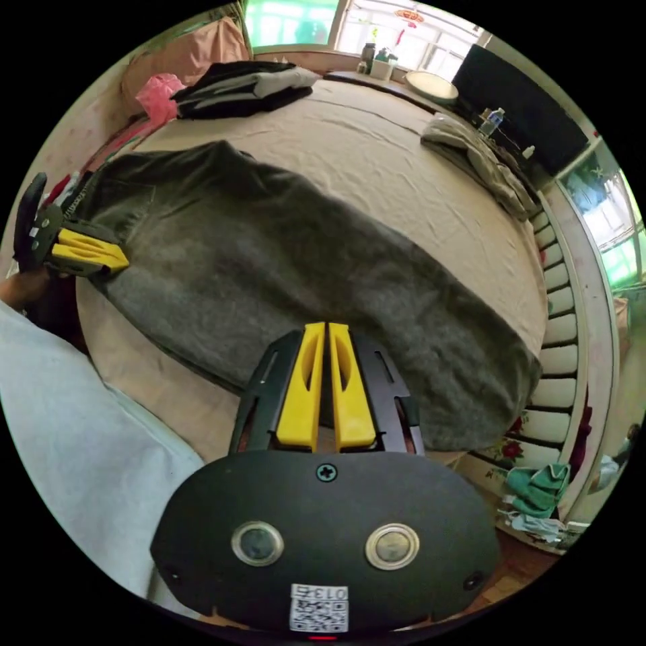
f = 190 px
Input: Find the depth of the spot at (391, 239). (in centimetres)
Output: 22.2
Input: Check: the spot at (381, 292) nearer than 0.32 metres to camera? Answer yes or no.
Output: yes
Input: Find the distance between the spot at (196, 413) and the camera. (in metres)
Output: 0.181
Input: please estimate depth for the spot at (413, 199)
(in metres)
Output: 0.284
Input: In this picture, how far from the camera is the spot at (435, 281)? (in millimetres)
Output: 230
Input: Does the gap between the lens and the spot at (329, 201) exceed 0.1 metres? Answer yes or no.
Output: yes
